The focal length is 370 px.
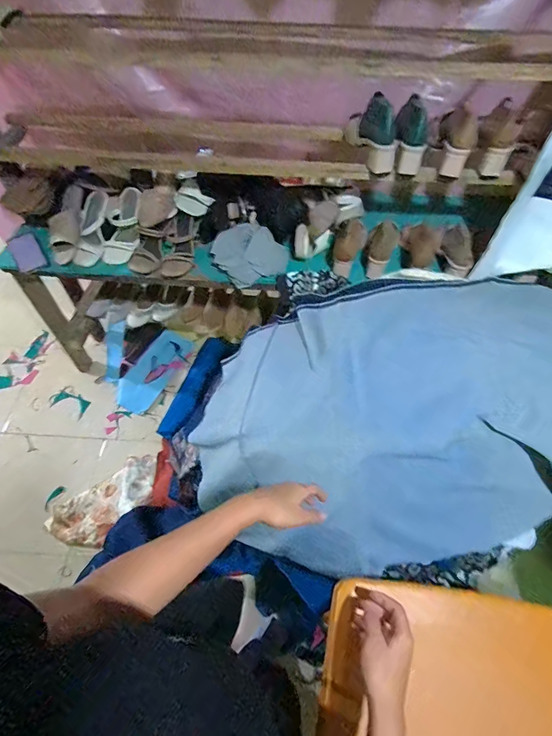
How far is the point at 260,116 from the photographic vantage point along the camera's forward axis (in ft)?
3.65

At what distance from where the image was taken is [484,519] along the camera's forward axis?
69.2cm

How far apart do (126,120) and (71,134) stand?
0.16 metres

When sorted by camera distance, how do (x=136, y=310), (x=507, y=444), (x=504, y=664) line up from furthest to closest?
(x=136, y=310) → (x=507, y=444) → (x=504, y=664)

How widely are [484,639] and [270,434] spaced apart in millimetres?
469

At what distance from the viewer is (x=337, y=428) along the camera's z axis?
69.7 centimetres

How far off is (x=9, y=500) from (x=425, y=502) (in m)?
1.49

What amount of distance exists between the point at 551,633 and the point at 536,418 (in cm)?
32.3

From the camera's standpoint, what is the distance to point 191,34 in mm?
940

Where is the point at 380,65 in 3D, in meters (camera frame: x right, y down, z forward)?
(0.293, -0.845, 1.033)

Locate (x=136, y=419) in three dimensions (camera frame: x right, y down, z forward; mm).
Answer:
(-555, 206, 1475)

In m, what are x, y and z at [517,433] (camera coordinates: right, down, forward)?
(0.429, 0.116, 0.656)

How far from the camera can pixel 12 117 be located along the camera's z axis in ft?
3.21

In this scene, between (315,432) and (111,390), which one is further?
(111,390)

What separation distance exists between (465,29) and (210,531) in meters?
1.29

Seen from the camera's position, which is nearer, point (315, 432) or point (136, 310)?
point (315, 432)

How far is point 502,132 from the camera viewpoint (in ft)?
2.67

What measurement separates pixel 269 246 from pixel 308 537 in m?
0.77

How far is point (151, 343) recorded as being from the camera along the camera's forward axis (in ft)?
5.25

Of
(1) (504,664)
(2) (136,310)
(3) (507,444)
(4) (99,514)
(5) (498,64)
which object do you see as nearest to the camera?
(1) (504,664)

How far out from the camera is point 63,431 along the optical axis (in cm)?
150.5

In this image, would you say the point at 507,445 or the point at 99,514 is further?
the point at 99,514

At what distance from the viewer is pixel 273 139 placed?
1.17 metres
